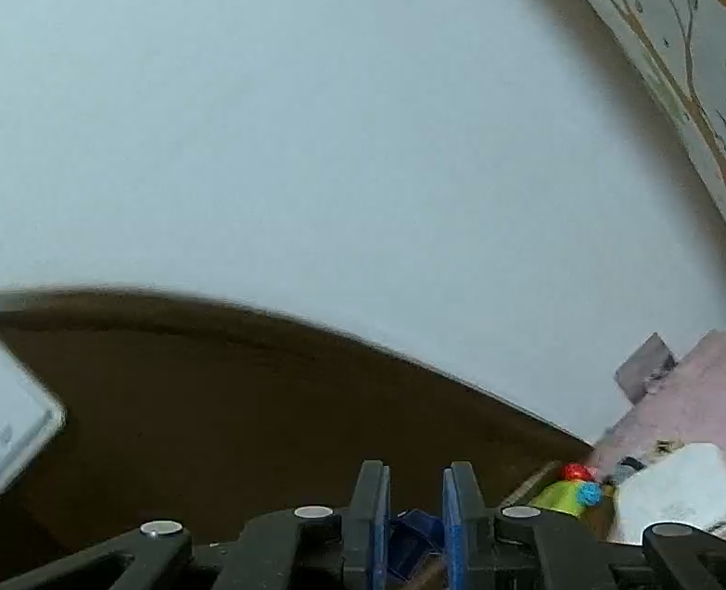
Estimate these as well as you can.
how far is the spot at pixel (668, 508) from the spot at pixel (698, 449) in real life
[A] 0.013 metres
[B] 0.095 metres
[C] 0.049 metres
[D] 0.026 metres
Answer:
C
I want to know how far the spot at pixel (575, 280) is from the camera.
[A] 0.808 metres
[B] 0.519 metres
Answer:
B
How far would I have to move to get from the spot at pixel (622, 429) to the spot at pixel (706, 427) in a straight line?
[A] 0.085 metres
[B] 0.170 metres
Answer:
A
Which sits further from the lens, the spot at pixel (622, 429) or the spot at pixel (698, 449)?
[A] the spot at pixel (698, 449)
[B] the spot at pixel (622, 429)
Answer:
B
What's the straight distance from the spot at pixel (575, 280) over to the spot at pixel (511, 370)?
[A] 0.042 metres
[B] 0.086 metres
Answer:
B
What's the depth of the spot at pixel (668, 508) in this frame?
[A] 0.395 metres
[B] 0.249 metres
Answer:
A
